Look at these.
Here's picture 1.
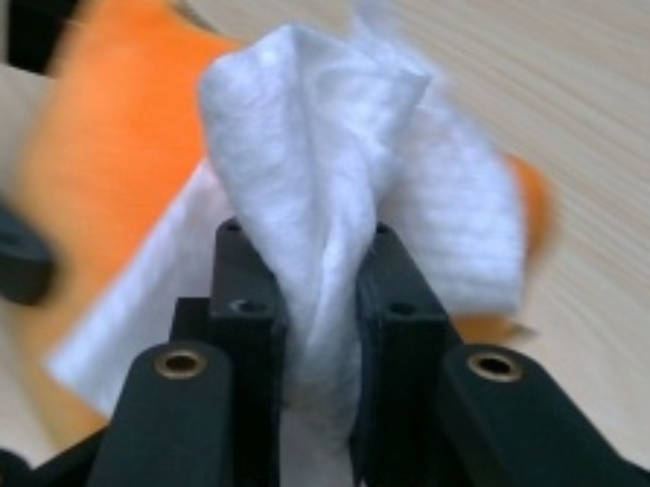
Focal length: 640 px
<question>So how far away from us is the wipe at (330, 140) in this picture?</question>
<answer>Its depth is about 0.096 m.</answer>
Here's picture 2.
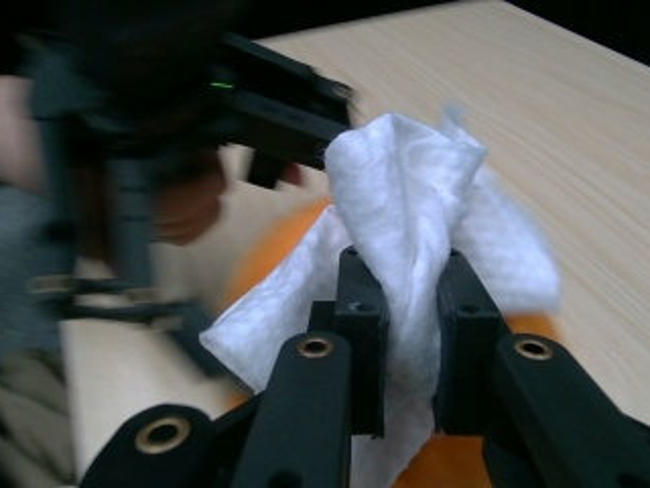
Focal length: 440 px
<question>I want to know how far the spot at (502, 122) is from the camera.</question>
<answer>The camera is 0.395 m from the spot at (502, 122).</answer>
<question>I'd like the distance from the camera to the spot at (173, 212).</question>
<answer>It's roughly 0.187 m from the lens.</answer>
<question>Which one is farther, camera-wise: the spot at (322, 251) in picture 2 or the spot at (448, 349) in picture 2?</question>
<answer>That would be the spot at (322, 251) in picture 2.</answer>
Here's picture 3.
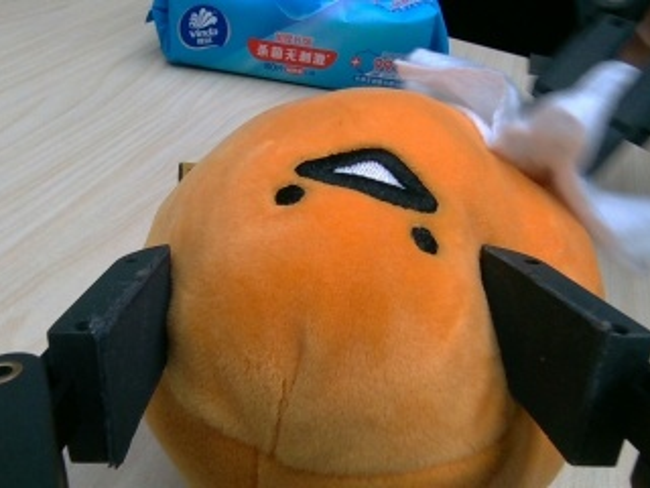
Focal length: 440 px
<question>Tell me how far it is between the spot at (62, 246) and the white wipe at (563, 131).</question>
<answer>That's roughly 0.190 m.</answer>
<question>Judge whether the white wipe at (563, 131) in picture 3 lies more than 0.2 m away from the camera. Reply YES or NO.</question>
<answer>NO</answer>
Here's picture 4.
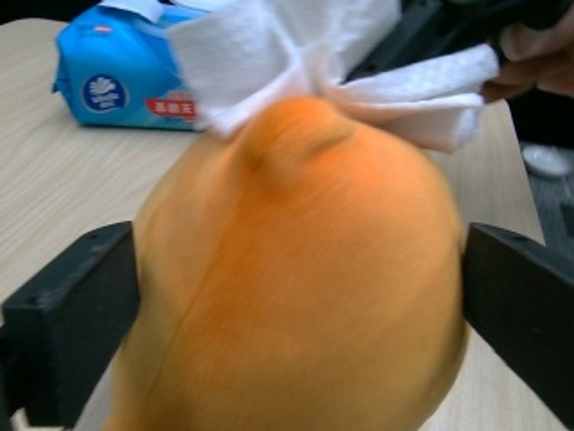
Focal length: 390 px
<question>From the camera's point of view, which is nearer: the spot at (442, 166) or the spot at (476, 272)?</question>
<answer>The spot at (476, 272) is closer to the camera.</answer>
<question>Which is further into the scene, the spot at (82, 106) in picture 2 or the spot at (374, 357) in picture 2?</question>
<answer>the spot at (82, 106) in picture 2</answer>
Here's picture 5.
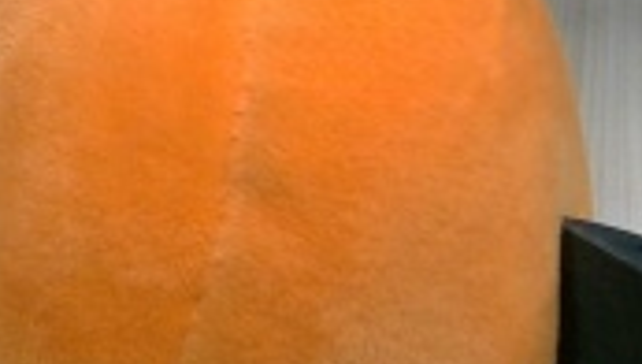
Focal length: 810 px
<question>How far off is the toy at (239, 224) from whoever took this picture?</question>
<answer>About 0.073 m from the camera.</answer>
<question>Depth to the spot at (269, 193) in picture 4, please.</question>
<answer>Somewhere near 0.078 m.</answer>
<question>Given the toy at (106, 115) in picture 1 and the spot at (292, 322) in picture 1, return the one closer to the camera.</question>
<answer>Going with the spot at (292, 322) in picture 1.</answer>
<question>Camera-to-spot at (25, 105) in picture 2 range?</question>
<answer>Roughly 0.137 m.</answer>
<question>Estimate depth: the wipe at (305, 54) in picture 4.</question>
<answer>Close to 0.101 m.</answer>
